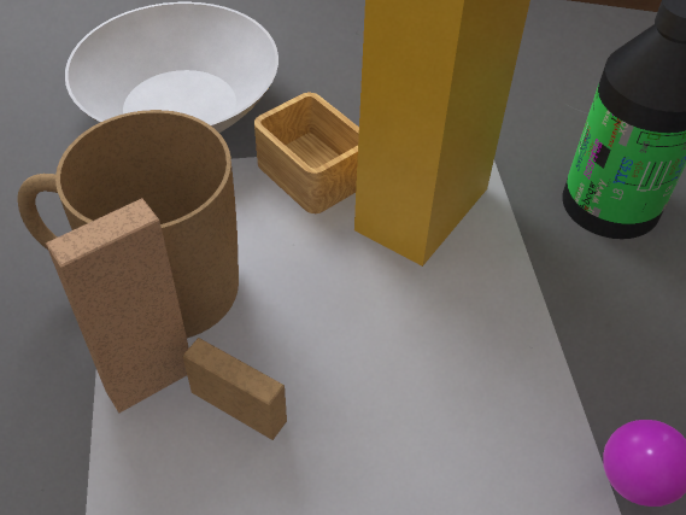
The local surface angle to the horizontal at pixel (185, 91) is 0 deg.
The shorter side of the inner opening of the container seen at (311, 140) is 4.5 cm.
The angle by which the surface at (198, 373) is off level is 90 deg.
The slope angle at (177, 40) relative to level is 49 deg.
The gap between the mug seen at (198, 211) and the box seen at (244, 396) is 2.7 cm.
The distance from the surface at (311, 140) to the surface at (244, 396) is 23.4 cm.
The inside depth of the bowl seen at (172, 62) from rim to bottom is 3.9 cm.
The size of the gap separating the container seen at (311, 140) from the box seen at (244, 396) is 14.2 cm.
